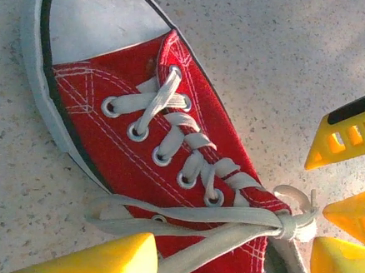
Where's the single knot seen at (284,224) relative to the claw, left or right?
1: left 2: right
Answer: 2
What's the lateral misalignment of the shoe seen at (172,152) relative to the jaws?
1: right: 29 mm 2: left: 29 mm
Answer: 2
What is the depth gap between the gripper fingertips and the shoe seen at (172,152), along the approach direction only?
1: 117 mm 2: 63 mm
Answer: 2
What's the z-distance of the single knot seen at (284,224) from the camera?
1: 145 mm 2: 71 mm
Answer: 1
